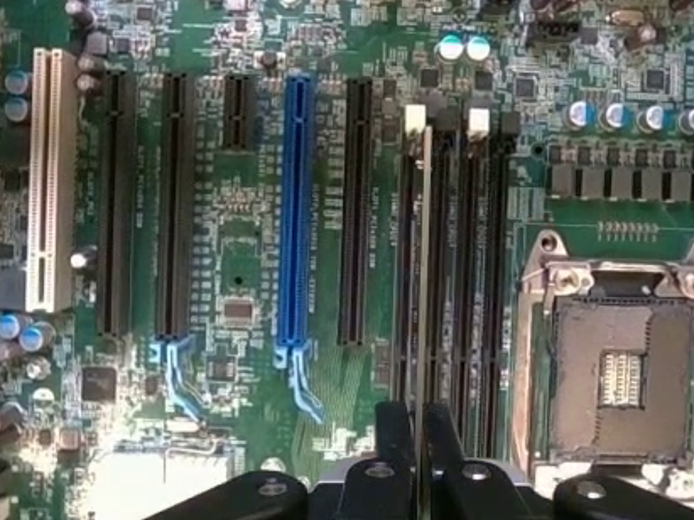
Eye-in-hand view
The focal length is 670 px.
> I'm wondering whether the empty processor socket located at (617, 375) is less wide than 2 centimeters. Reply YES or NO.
NO
